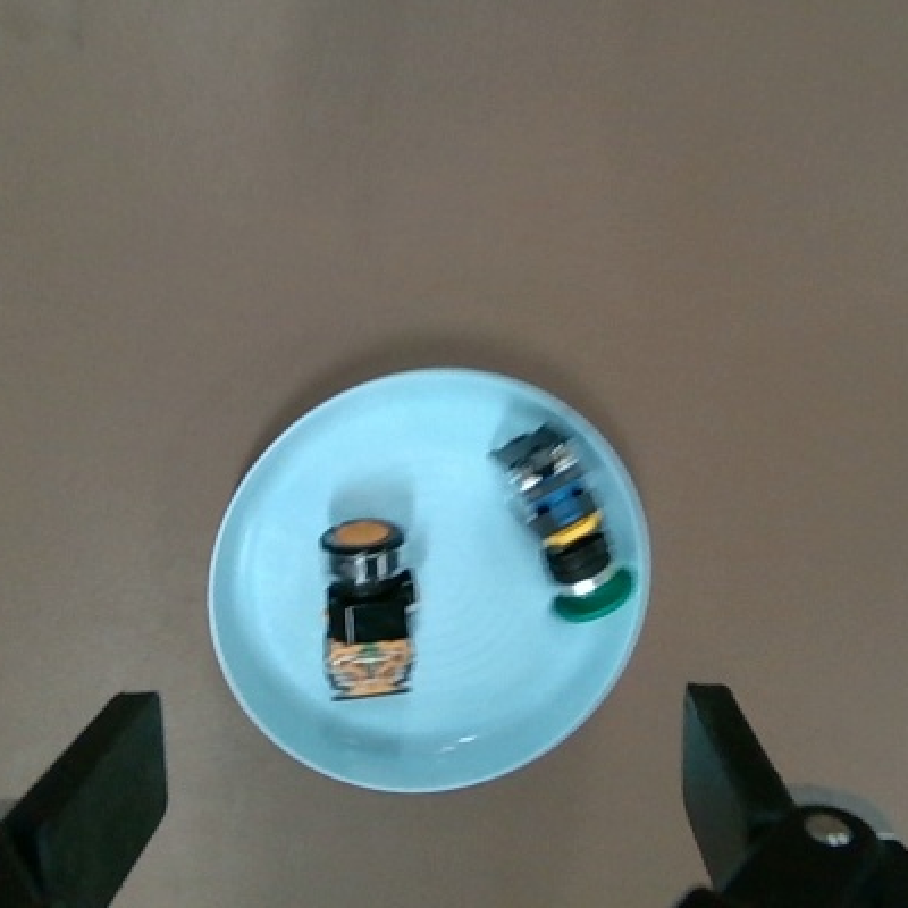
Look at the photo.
my fingertips and the blue plate at (x=509, y=679), less than 0.56 m apart? -> yes
